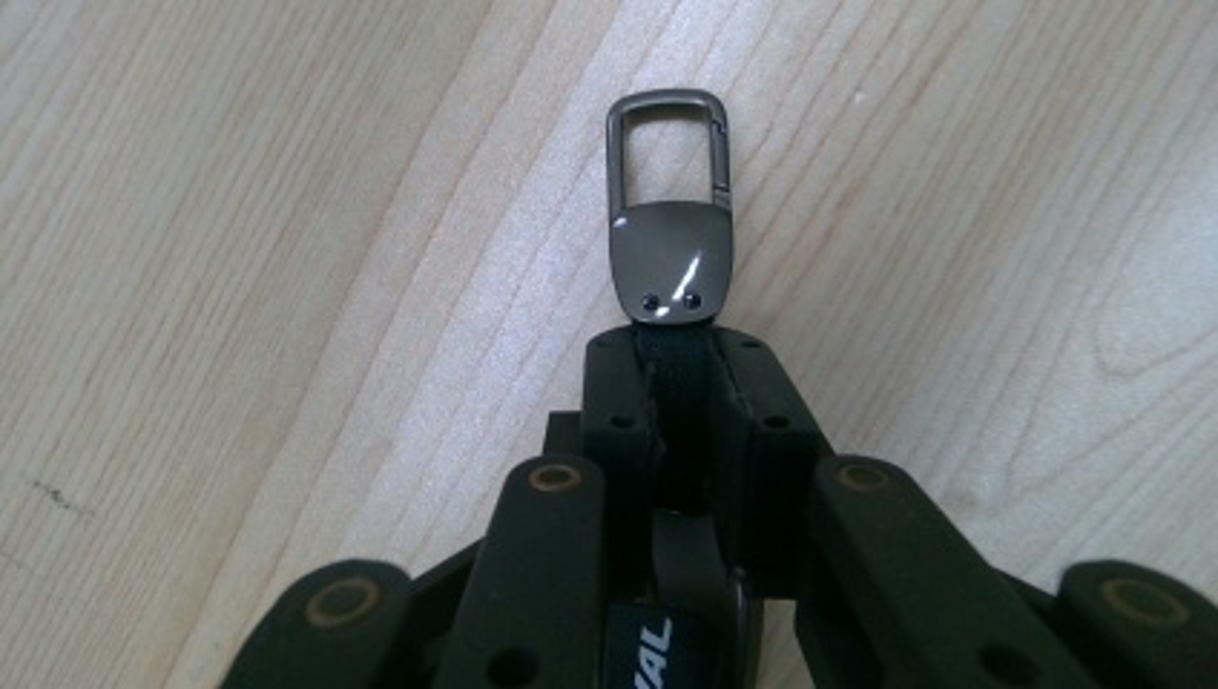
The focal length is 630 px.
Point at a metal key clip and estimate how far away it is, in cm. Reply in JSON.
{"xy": [670, 236], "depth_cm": 8.7}
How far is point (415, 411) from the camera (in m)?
0.128
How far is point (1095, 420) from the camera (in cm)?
11.4
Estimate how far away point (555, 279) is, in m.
0.121
